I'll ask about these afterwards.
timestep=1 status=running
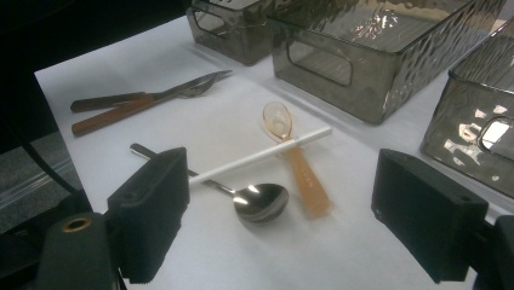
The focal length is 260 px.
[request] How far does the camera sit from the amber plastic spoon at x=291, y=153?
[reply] 0.236 m
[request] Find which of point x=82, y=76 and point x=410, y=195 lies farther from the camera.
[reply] point x=82, y=76
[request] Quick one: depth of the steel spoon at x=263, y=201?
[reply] 0.190 m
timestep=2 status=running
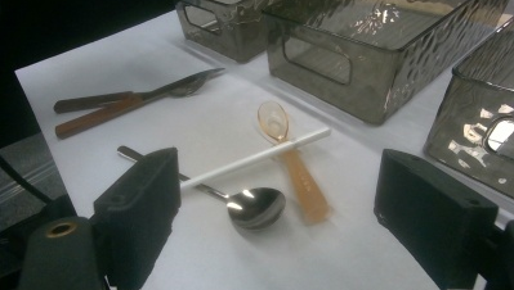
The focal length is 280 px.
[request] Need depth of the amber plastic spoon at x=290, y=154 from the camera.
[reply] 0.238 m
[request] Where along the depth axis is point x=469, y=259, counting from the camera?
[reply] 0.067 m
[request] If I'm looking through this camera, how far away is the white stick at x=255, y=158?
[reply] 0.243 m
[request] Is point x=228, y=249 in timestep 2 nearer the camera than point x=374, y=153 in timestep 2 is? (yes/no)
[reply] yes
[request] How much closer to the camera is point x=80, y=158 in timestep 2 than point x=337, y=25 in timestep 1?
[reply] 0.098 m
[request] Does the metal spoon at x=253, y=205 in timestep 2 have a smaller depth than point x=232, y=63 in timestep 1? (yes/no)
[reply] yes
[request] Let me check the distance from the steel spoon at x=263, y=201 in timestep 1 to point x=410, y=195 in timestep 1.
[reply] 0.121 m
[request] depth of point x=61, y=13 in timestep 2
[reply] 0.997 m
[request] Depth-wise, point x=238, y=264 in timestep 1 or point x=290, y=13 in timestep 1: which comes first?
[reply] point x=238, y=264 in timestep 1
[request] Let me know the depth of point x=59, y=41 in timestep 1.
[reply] 1.027 m
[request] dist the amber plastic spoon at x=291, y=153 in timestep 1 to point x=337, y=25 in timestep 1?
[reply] 0.242 m
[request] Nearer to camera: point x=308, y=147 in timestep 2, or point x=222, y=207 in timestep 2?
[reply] point x=222, y=207 in timestep 2
